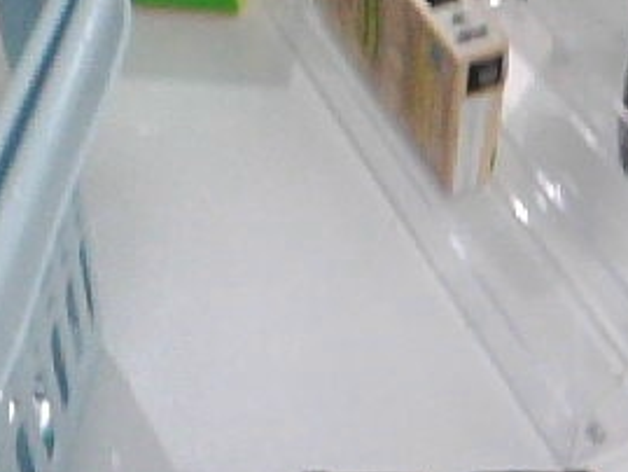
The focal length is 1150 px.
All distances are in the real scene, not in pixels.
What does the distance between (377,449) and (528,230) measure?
5.10 inches

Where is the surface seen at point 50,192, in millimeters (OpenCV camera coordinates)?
(-62, -10, 279)

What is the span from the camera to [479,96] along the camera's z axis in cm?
46.7

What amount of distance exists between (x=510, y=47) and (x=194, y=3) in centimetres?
19.5

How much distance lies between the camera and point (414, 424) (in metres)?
0.440

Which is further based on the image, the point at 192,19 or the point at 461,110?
the point at 192,19

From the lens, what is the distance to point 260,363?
1.515ft

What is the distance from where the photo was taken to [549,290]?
18.90 inches

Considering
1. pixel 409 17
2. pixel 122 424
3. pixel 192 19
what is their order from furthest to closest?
pixel 192 19, pixel 409 17, pixel 122 424

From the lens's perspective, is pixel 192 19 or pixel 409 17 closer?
pixel 409 17

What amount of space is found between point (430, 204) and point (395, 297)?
0.181 ft

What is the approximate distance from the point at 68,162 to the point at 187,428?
0.179 metres

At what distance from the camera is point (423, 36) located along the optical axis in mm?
473

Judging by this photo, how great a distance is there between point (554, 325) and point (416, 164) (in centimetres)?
10.6

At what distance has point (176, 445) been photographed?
1.441ft

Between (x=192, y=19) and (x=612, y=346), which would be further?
(x=192, y=19)

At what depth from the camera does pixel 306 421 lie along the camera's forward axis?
443mm

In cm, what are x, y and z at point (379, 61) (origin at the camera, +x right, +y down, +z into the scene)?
(3.0, -8.0, 53.1)

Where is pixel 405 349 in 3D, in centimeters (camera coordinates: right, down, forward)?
(3.7, 4.6, 46.4)

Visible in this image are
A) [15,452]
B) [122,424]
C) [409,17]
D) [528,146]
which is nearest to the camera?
[15,452]

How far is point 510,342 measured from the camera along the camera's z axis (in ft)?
1.521

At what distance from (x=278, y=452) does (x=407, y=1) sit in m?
0.191

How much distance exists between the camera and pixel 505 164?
20.82 inches
